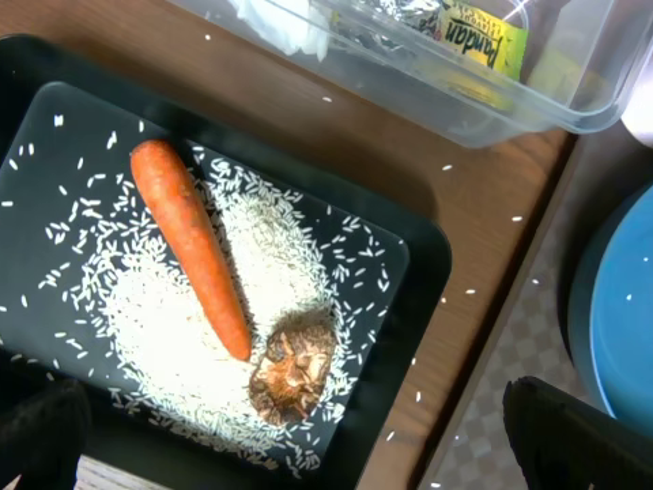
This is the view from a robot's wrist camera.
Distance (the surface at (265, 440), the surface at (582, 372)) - 20.2 cm.
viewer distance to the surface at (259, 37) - 26.3 cm.
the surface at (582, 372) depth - 28.5 cm.
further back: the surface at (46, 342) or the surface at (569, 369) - The surface at (569, 369).
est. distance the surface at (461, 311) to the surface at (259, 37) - 21.3 cm.
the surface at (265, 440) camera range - 27.0 cm.
